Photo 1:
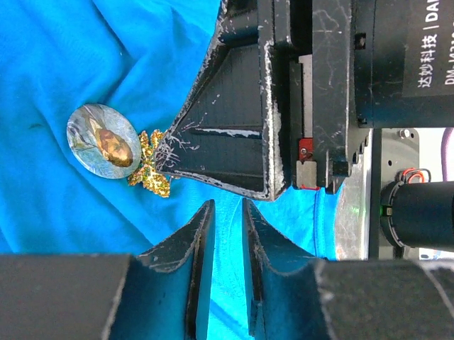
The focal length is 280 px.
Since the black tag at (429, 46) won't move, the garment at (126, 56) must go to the right in the image to meet it.
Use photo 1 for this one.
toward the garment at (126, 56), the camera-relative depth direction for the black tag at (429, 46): farther
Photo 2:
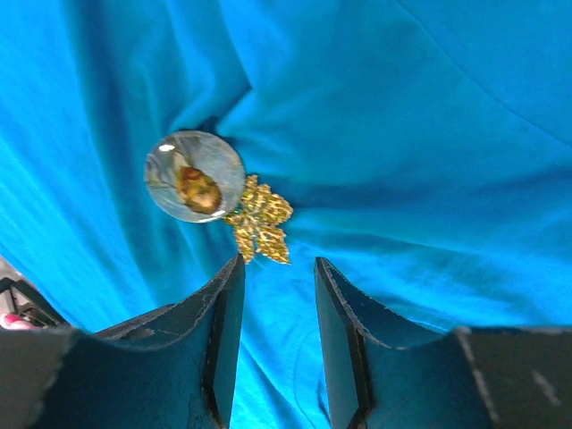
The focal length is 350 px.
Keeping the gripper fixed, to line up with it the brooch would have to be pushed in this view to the right.
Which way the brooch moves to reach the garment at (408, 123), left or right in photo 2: right.
